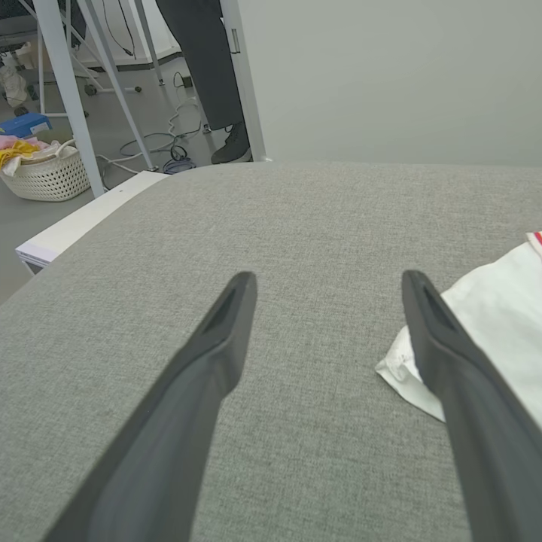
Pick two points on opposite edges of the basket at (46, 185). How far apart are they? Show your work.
Real size ≈ 12.0 cm
Edge pixels: (39, 162), (51, 200)
Size in the image = √((51 - 39)² + (200 - 162)²) = 40 px
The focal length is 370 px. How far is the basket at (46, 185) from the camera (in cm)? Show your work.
Depth = focal length × real size / size in the image = 370 × 12.0 / 40 = 111.0 cm
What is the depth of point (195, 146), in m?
1.44
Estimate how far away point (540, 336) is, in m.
0.16
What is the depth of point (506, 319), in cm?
17.5
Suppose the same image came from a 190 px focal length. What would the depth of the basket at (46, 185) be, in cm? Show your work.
Depth = focal length × real size / size in the image = 190 × 12.0 / 40 = 57.0 cm
